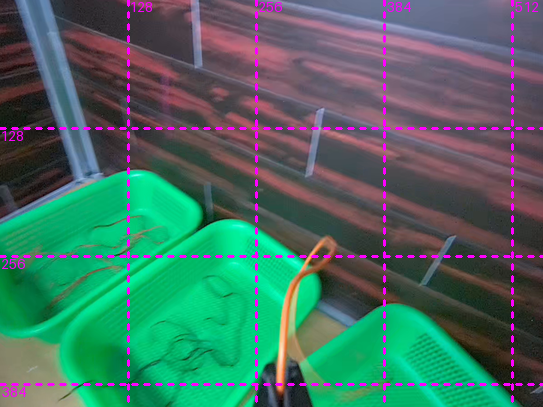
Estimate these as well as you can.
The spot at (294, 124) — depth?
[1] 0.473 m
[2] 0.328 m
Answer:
[1]
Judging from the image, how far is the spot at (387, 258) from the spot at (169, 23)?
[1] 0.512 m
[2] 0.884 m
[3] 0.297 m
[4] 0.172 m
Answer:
[1]
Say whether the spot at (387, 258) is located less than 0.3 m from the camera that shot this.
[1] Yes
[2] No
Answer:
[2]
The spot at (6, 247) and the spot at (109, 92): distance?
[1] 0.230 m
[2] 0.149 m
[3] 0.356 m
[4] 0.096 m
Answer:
[3]
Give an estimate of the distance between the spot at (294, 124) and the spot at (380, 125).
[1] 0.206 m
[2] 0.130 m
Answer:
[2]
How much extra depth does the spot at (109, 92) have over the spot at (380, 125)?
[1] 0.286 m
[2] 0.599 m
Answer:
[1]
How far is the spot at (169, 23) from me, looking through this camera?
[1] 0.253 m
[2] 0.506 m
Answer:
[2]
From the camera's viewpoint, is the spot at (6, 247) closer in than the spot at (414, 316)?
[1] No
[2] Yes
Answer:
[1]
